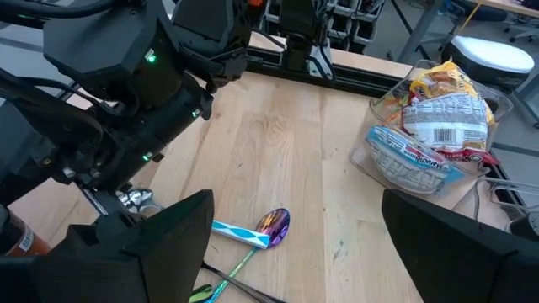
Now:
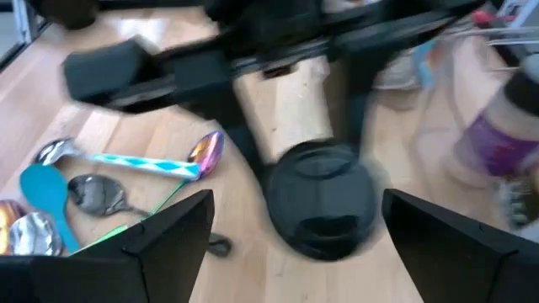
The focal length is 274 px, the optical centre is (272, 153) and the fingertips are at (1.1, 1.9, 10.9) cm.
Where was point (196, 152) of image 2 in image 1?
[264, 223]
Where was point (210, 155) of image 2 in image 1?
[276, 227]
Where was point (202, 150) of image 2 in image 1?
[270, 222]
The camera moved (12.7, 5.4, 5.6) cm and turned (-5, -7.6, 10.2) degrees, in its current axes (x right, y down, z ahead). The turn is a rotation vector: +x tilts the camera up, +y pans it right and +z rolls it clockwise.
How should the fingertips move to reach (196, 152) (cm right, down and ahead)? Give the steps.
In image 1: (264, 223)
Lens distortion: small
With the camera's turn undone = (264, 223) rotated by (5, 7.6, -10.2) degrees = (310, 196)
Disparity in x = 310 - 196 = 114 px
Pixels from centre = 310 - 272 = 38 px
Depth = (focal length * move right - pixels from centre * move ahead) / disparity = (274 * 12.7 - 38 * 5.6) / 114 = (3479.8 - 212.8) / 114 = 3267 / 114 = 28.7 cm
Right of the camera = (x - centre x) * depth / focal length = (196 - 272) * 28.7 / 274 = -8.0 cm
Down from the camera = (y - centre y) * depth / focal length = (152 - 153) * 28.7 / 274 = -0.1 cm
Offset = (right, down, depth) - fingertips = (-8.0, -0.1, 28.7) - (1.1, 1.9, 10.9) = (-9.1, -2.0, 17.8) cm
Between the fingers? no
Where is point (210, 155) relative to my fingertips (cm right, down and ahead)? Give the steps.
In image 1: (276, 227)
Lens distortion: small
With the camera's turn undone = (276, 227) rotated by (5, 7.6, -10.2) degrees = (323, 198)
Disparity in x = 323 - 210 = 113 px
Pixels from centre = 323 - 272 = 51 px
Depth = (focal length * move right - pixels from centre * move ahead) / disparity = (274 * 12.7 - 51 * 5.6) / 113 = (3479.8 - 285.6) / 113 = 3194.2 / 113 = 28.3 cm
Right of the camera = (x - centre x) * depth / focal length = (210 - 272) * 28.3 / 274 = -6.4 cm
Down from the camera = (y - centre y) * depth / focal length = (155 - 153) * 28.3 / 274 = 0.2 cm
Offset = (right, down, depth) - fingertips = (-6.4, 0.2, 28.3) - (1.1, 1.9, 10.9) = (-7.5, -1.7, 17.4) cm
Between the fingers? no
